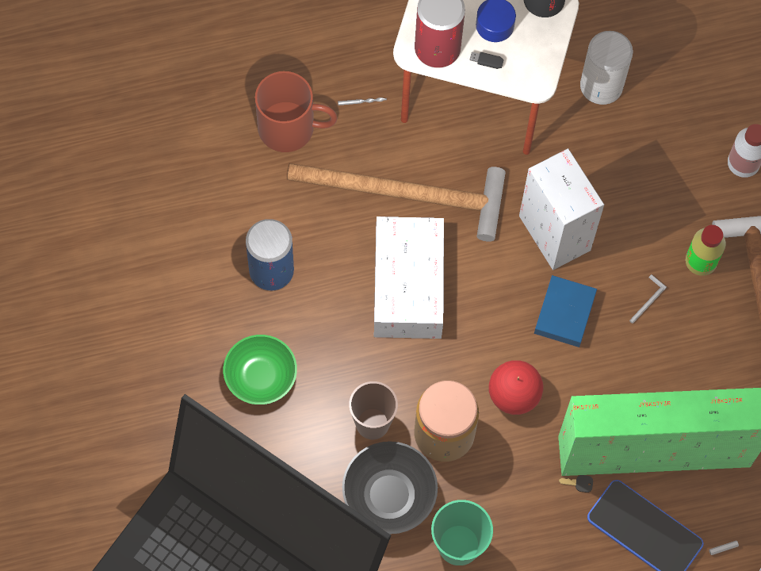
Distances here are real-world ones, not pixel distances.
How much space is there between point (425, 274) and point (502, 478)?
31.2cm

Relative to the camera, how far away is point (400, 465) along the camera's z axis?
2951mm

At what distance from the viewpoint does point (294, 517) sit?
9.239 feet

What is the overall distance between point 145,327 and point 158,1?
1.756 ft

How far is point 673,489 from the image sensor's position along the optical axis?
2.956 m

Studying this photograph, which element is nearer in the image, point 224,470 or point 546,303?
point 224,470

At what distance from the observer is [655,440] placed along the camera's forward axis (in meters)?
2.816

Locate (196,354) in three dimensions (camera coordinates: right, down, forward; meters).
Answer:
(-0.268, 0.100, 3.017)

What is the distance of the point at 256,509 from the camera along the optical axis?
286.5 cm

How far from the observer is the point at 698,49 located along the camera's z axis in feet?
10.523

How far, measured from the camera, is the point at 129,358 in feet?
9.884

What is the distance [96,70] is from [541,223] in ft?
2.393

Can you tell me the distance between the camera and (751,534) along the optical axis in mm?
2934

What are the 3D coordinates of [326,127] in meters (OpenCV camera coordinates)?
(-0.081, -0.237, 3.117)

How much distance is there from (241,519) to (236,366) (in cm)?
22.8
